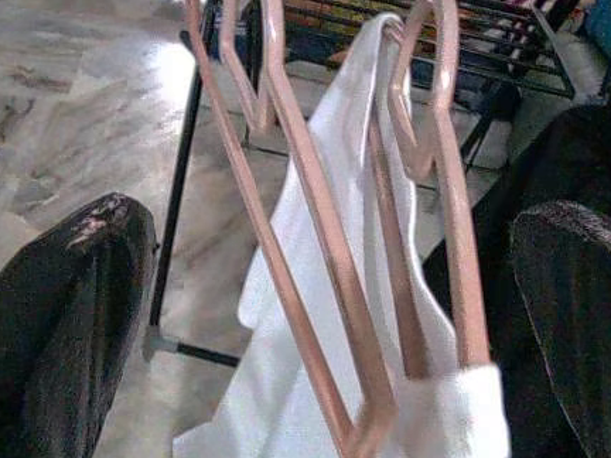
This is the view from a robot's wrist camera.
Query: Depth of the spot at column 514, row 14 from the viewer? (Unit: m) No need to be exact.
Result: Somewhere near 1.03 m.
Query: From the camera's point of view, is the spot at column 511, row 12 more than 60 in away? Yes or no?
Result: No.
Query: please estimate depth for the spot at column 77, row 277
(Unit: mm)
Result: It's roughly 72 mm from the lens.
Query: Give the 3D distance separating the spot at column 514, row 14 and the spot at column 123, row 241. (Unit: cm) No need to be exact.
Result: Somewhere around 110 cm.
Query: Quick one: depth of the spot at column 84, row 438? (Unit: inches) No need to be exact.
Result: About 3 in from the camera.
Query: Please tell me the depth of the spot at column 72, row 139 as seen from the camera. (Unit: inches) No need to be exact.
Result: About 53 in.
